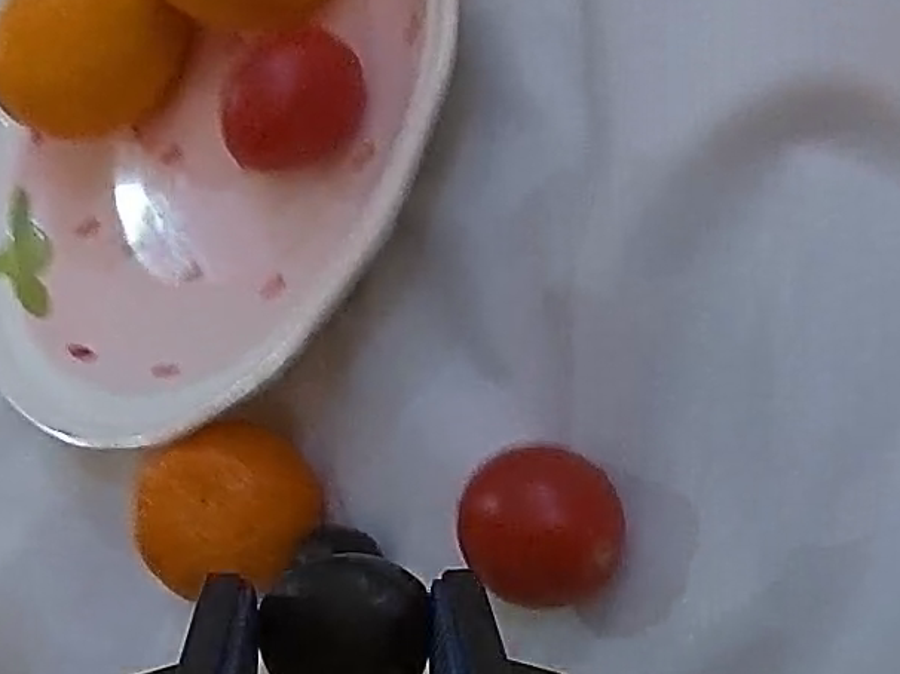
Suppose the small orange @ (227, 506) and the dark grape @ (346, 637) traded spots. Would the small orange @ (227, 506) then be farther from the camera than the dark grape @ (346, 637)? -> no
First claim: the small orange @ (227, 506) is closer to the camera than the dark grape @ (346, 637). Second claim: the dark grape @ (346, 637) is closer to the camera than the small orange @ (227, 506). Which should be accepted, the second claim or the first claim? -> the second claim
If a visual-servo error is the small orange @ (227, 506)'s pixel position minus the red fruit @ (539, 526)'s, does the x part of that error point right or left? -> left
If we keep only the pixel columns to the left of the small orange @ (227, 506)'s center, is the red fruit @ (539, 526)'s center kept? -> no
